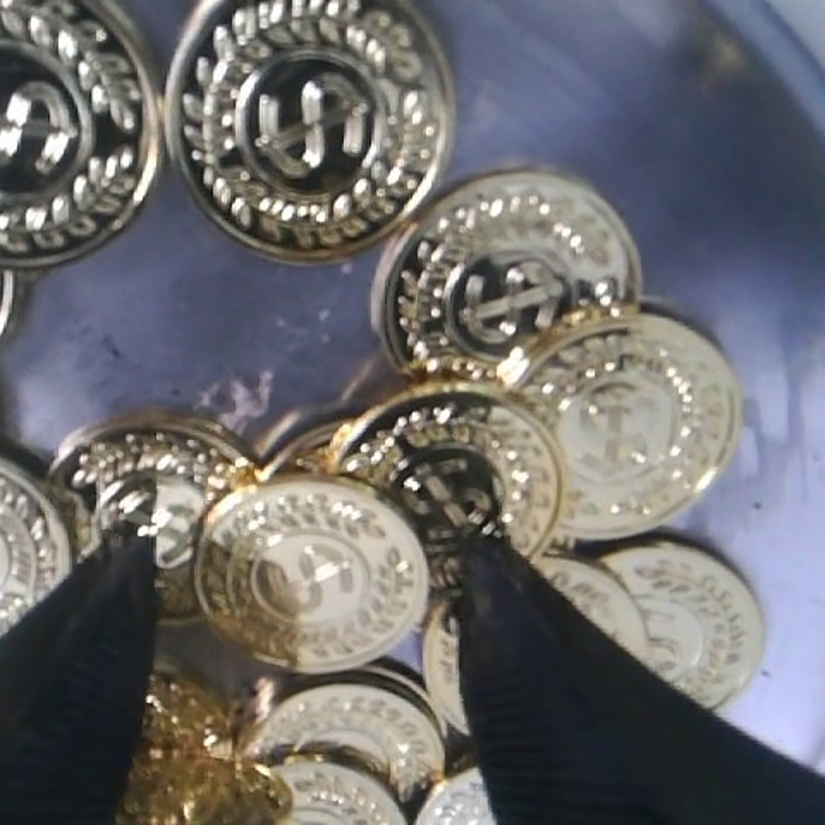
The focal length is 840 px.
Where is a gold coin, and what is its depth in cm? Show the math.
Pixel: (638, 396)
Endpoints: (562, 445), (738, 386)
Apparent span = sqrt((738 - 562)^2 + (445 - 386)^2) = 186 px
Physical span: about 2.5 cm
Depth = focal length * physical span / apparent span = 840 * 2.5 / 186 = 11.3 cm
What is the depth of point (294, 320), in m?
0.113
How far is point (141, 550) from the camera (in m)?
0.109
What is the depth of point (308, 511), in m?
0.120
